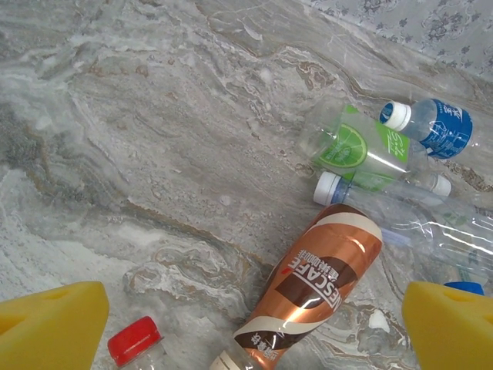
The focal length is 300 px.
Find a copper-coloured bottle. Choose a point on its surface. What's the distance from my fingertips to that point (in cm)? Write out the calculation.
Where the fingertips would meet: at (254, 299), depth ≈ 9.3 cm
Copper-coloured bottle: at (316, 281), depth ≈ 21.4 cm
Forward = object depth − fingertip depth = 21.4 − 9.3 = 12.1 cm
Right of the fingertips ≈ 4.5 cm
Down from the fingertips ≈ 3.3 cm
Straight-line distance = √(forward² + right² + down²) = √(12.1² + 4.5² + 3.3²) = 13.3 cm
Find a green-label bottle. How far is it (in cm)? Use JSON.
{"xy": [362, 147], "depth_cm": 28.2}
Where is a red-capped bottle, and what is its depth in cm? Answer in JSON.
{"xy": [132, 341], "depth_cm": 18.2}
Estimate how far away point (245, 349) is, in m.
0.205
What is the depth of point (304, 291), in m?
0.212
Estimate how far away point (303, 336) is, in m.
0.217
